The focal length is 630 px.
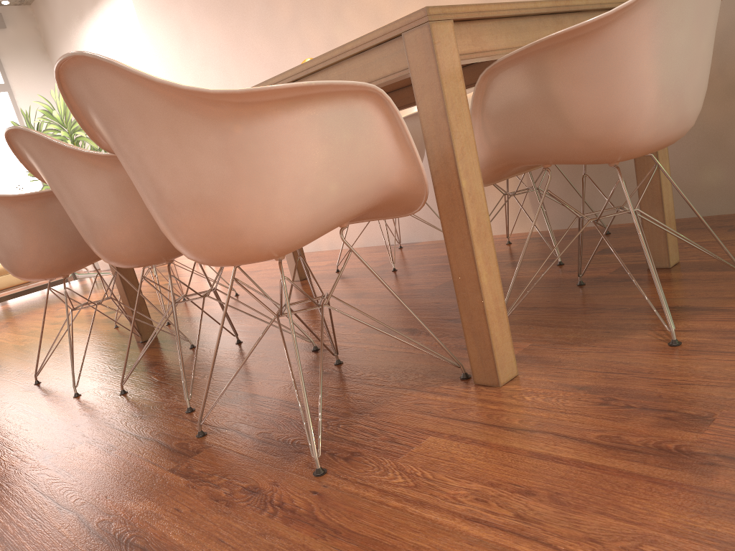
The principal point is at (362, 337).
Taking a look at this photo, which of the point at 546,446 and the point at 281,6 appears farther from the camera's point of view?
the point at 281,6

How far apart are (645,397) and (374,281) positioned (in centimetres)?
187

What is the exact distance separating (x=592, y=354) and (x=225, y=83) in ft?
13.1

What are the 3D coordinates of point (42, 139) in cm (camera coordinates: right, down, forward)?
(-84, -52, 166)

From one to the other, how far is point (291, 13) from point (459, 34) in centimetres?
299

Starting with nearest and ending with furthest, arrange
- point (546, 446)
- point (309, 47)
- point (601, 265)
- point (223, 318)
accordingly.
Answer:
point (546, 446) < point (223, 318) < point (601, 265) < point (309, 47)

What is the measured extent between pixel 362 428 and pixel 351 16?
2963mm

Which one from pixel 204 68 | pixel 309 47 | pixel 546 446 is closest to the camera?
pixel 546 446

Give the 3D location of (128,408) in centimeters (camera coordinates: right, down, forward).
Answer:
(-73, 22, 199)

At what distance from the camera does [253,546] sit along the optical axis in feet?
3.49

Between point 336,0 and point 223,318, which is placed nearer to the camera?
point 223,318

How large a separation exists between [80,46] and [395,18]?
582 centimetres

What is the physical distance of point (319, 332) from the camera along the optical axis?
232 cm

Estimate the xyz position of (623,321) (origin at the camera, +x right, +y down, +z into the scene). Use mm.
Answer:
(687, -42, 1671)

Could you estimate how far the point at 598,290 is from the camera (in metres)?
1.98

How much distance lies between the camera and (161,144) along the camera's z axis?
116 centimetres

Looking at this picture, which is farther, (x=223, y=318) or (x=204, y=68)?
(x=204, y=68)

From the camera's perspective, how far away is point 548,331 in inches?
68.2

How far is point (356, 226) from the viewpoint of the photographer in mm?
4182

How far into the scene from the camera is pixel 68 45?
25.7ft

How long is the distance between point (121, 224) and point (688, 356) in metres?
1.46

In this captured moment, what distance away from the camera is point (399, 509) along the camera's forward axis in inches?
41.8

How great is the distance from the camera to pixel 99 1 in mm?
6913
